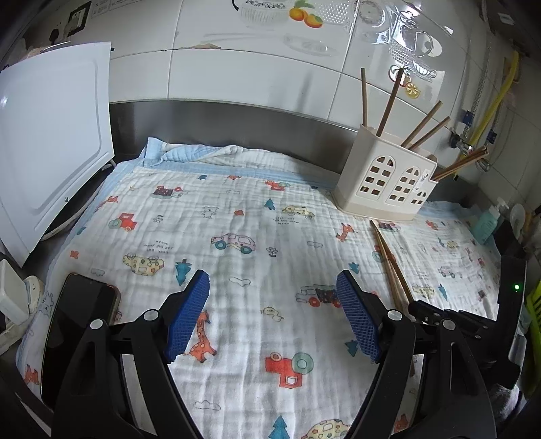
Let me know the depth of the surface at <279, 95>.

Roughly 34.7 cm.

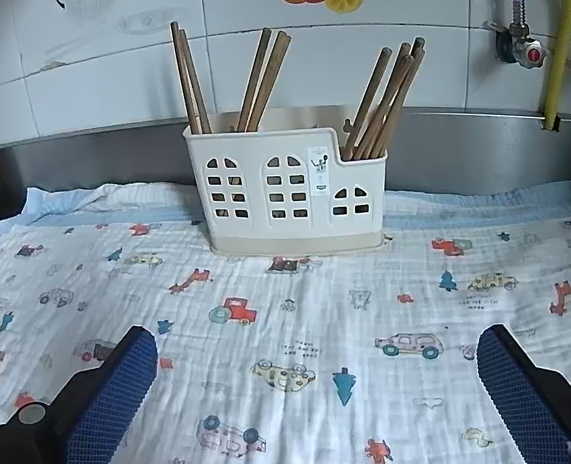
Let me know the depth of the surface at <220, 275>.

Roughly 41.3 cm.

